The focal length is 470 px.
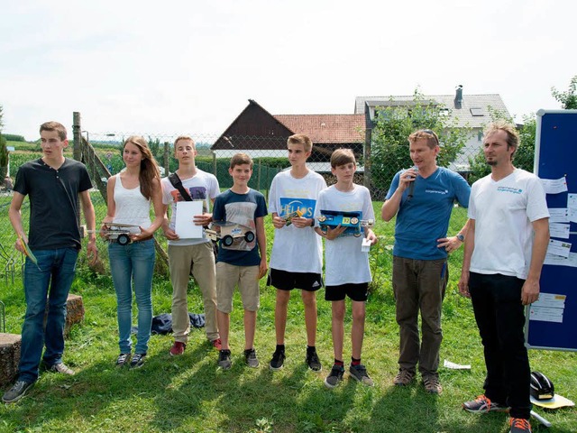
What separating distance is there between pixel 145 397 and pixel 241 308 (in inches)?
82.4

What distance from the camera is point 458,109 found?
47188 mm

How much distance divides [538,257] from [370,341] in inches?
85.8

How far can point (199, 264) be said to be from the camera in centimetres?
440

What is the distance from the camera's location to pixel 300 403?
11.4 feet

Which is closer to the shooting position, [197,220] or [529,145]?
[197,220]

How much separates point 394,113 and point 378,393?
12.7 metres

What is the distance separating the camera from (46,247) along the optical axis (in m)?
3.70

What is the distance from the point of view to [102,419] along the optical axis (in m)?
3.24

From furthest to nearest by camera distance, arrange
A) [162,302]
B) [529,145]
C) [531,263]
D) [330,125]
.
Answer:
[330,125], [529,145], [162,302], [531,263]

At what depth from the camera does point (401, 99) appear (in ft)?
148

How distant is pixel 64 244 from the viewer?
3771 millimetres

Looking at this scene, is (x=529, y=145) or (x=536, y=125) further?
(x=529, y=145)

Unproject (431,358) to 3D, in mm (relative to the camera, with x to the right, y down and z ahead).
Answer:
(1136, 1128, 3721)

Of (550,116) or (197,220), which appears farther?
(197,220)

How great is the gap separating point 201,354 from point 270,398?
1039 mm

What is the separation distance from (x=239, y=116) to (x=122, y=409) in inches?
1652

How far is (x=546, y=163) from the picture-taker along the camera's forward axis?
336cm

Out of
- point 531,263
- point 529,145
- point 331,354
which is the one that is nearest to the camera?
point 531,263

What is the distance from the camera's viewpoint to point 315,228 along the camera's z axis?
12.8 feet

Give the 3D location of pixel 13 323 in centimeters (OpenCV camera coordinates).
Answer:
(-296, 115, 505)

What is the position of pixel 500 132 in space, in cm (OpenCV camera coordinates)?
(142, -56, 314)

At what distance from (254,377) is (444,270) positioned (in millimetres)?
1789
